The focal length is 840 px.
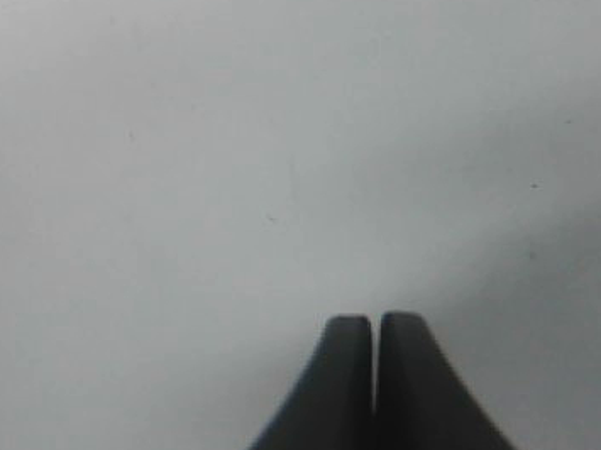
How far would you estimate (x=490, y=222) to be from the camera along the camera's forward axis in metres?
0.212

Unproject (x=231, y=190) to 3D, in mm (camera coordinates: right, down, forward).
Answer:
(-17, -9, 215)

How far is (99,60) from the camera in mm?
209

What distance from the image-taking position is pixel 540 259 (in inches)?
8.40

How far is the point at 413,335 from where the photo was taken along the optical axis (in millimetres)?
111

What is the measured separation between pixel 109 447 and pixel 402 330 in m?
0.145

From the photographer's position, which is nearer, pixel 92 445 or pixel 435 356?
pixel 435 356

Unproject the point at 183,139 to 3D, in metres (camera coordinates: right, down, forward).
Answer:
(-0.029, -0.021, 0.212)

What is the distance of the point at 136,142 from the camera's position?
0.701ft

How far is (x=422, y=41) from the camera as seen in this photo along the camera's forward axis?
0.201 m

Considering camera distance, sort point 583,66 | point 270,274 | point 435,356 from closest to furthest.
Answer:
1. point 435,356
2. point 583,66
3. point 270,274

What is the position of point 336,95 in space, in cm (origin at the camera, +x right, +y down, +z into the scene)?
(0.9, -3.2, 20.6)

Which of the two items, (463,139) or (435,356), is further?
(463,139)

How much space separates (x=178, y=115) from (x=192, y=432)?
8.5cm

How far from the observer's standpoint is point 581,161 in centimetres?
20.6

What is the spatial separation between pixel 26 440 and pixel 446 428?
0.579ft

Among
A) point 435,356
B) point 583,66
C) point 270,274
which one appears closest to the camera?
point 435,356

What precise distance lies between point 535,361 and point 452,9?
0.094 meters

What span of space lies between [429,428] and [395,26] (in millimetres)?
132

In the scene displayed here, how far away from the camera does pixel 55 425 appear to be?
236mm

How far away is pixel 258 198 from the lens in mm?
215

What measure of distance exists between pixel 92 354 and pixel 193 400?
0.029 m

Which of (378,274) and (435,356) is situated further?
(378,274)
